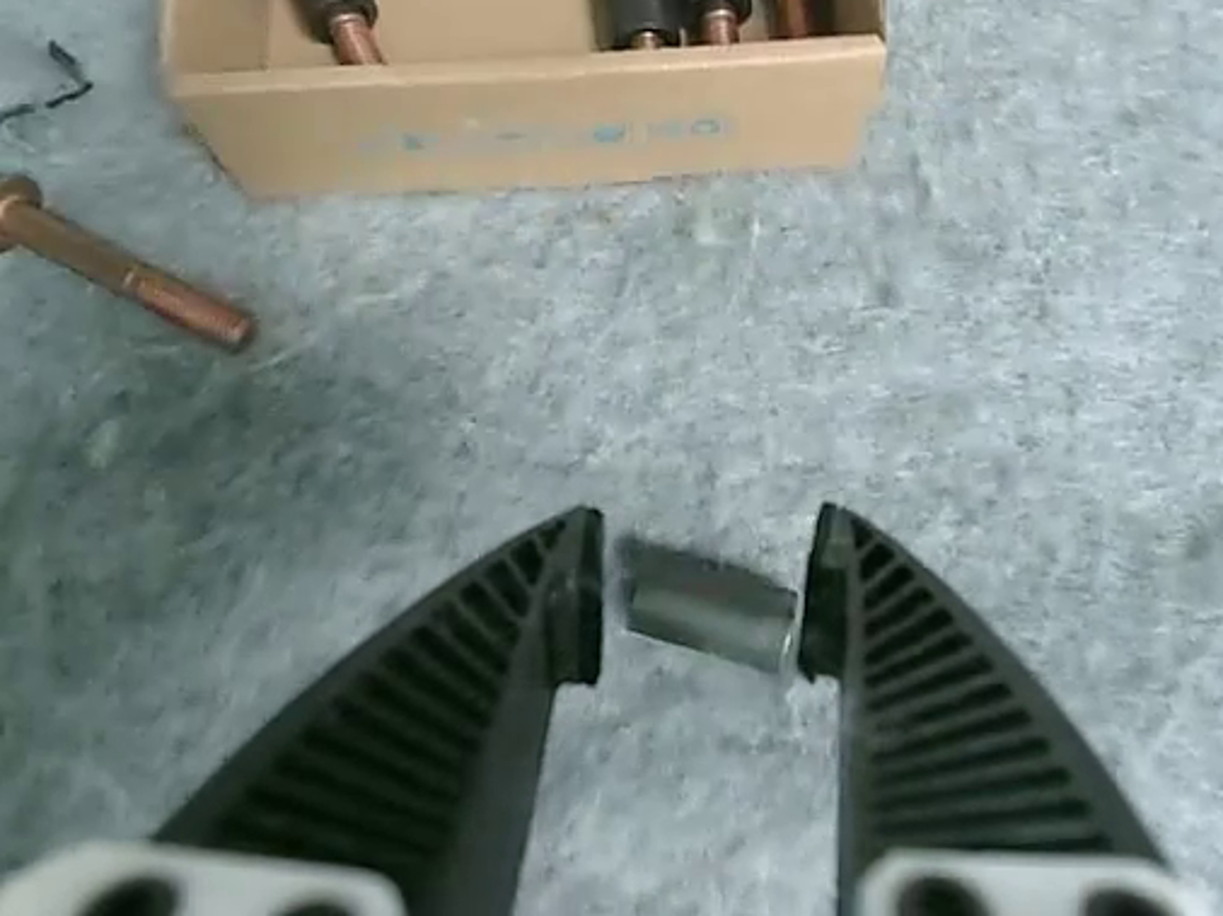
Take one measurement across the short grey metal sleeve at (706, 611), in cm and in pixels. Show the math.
True size ≈ 1.8 cm
Endpoints: (696, 648), (720, 565)
Size in pixels = √((720 - 696)² + (648 - 565)²) = 86 px
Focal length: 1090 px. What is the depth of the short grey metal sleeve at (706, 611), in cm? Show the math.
Distance = focal length × true size / size in pixels = 1090 × 1.8 / 86 = 22.8 cm
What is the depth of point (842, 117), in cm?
25.2
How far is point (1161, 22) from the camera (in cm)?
29.3
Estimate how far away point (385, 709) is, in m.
0.09
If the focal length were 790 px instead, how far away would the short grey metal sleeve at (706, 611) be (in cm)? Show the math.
Distance = focal length × true size / size in pixels = 790 × 1.8 / 86 = 16.5 cm
